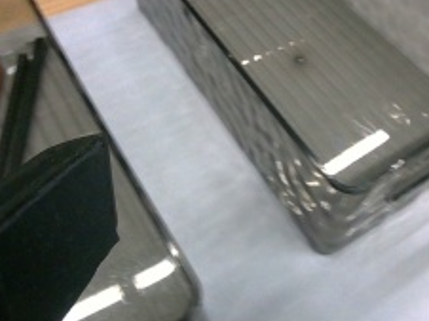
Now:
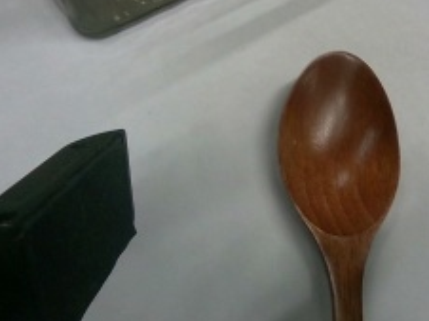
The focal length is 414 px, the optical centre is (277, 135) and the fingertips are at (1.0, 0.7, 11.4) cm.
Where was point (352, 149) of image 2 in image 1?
out of view
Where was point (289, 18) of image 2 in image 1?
out of view
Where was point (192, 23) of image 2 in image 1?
[393, 239]
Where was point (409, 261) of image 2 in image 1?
out of view
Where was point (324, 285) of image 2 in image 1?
out of view
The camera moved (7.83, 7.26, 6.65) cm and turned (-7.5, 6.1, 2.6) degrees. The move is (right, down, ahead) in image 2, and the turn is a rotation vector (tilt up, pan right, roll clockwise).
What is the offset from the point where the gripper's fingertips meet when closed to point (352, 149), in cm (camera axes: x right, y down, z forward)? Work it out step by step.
Match in image 1: out of view, so can't triangulate
Depth ≈ 14.0 cm
Right of the camera = (x - centre x) * depth / focal length = (352 - 277) * 14.0 / 414 = 2.5 cm
Down from the camera = (y - centre y) * depth / focal length = (149 - 135) * 14.0 / 414 = 0.5 cm
From the fingertips = (right, down, depth) - fingertips = (2.5, 0.5, 14.0) - (1.0, 0.7, 11.4) = (1.5, -0.2, 2.6) cm
Would the fingertips close on that exact spot? no
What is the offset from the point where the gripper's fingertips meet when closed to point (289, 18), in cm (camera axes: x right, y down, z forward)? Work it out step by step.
Match in image 1: out of view, so can't triangulate
Depth ≈ 18.3 cm
Right of the camera = (x - centre x) * depth / focal length = (289 - 277) * 18.3 / 414 = 0.5 cm
Down from the camera = (y - centre y) * depth / focal length = (18 - 135) * 18.3 / 414 = -5.2 cm
From the fingertips = (right, down, depth) - fingertips = (0.5, -5.2, 18.3) - (1.0, 0.7, 11.4) = (-0.5, -5.9, 6.9) cm
Would the fingertips close on that exact spot? no
